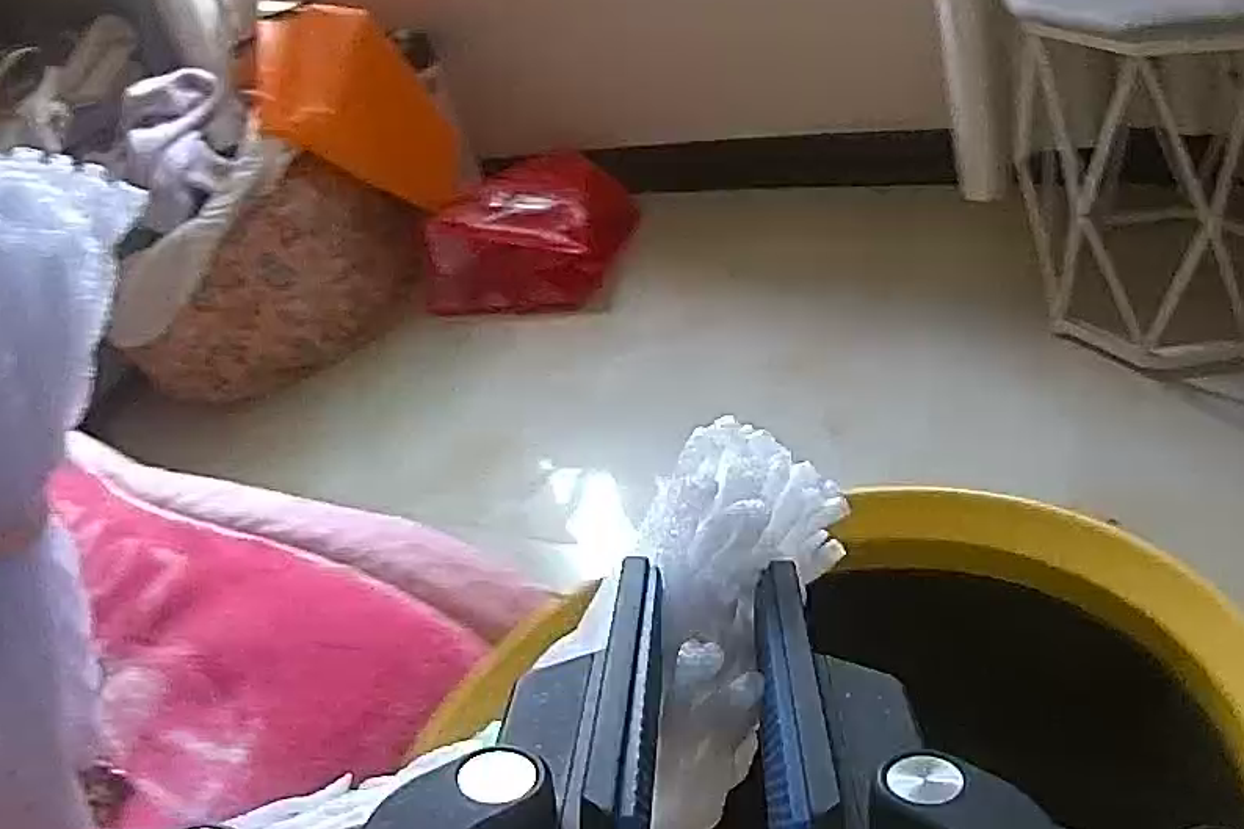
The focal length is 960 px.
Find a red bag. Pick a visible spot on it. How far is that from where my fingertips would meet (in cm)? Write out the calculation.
Where the fingertips would meet: pixel (717, 621), depth ≈ 12.9 cm
Red bag: pixel (544, 228), depth ≈ 151.7 cm
Forward = object depth - fingertip depth = 151.7 - 12.9 = 138.8 cm
Right of the fingertips ≈ -26.4 cm
Down from the fingertips ≈ -24.1 cm
Total distance = √(forward² + right² + down²) = √(138.8² + (-26.4)² + (-24.1)²) = 143.3 cm
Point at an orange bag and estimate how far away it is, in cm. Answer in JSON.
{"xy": [336, 86], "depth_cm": 143.7}
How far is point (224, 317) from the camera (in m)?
1.435
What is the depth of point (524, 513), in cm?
116.4
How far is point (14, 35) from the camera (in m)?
1.441
